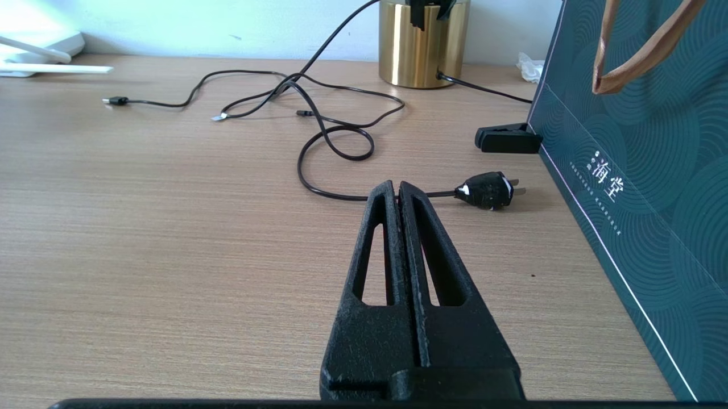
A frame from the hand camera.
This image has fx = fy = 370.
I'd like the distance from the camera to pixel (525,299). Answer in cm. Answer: The estimated depth of pixel (525,299) from the camera is 24.2 cm.
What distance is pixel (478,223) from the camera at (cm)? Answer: From where the picture was taken, pixel (478,223) is about 29.9 cm away.
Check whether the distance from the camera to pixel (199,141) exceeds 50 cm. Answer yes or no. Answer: no
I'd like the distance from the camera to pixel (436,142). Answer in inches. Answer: From where the picture was taken, pixel (436,142) is about 15.6 in away.
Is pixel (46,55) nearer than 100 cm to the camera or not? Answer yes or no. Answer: yes
